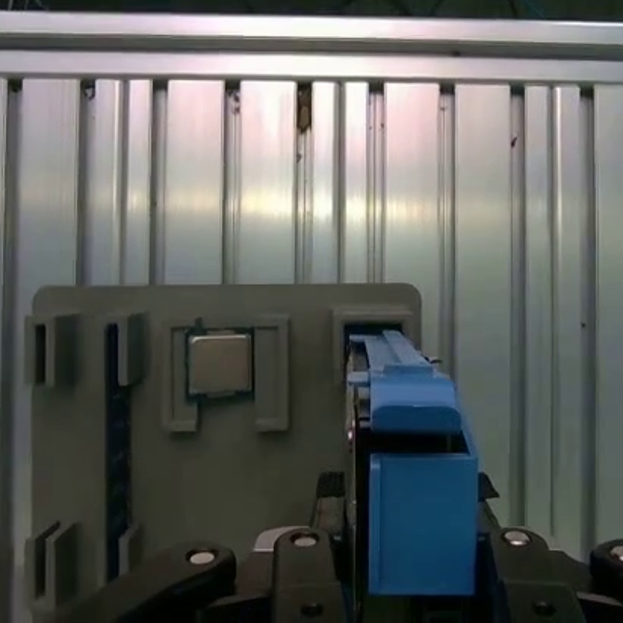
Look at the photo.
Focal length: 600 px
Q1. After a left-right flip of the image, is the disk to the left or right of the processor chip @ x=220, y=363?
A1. Left

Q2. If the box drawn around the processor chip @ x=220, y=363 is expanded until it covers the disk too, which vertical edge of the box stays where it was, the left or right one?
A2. Left

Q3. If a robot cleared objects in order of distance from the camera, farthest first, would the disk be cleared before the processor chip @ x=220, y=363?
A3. No

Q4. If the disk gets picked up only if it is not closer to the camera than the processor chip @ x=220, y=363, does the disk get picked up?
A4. No

